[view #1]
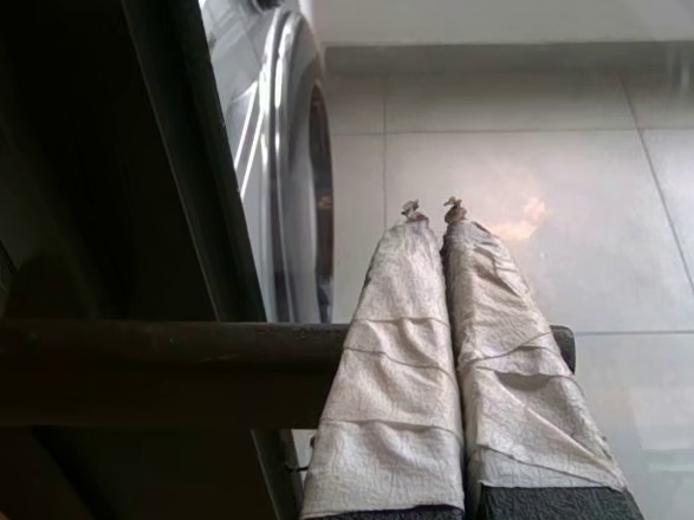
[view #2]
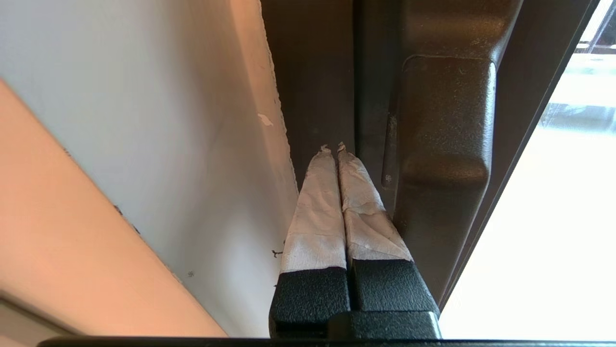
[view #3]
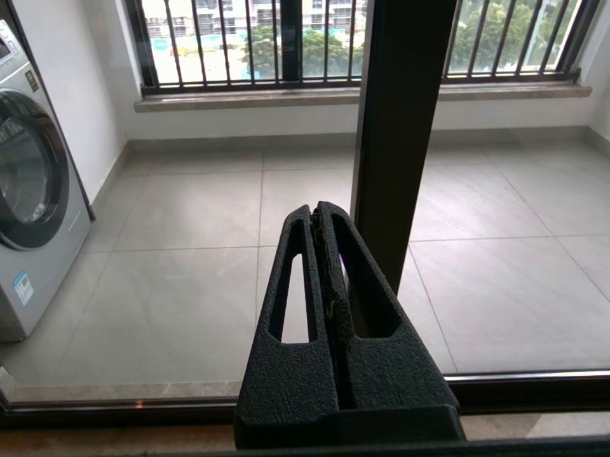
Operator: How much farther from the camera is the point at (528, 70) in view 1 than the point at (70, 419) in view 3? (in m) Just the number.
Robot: 0.81
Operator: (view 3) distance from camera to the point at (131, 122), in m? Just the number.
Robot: 2.05
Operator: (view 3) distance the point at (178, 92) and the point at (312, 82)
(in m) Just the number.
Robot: 0.70
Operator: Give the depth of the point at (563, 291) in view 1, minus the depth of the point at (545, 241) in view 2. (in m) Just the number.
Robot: 0.31
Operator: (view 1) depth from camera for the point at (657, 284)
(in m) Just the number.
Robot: 1.45
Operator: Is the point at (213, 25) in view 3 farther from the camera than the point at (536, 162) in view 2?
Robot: Yes
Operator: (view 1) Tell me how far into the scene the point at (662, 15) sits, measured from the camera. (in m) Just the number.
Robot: 1.78
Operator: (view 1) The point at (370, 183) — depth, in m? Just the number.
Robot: 1.66
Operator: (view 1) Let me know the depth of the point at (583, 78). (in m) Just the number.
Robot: 1.85
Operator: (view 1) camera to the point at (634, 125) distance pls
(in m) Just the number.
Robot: 1.73
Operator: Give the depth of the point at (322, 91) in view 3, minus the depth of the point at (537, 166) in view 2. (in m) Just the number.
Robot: 0.71
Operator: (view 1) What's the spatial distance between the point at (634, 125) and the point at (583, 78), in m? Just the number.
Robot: 0.19
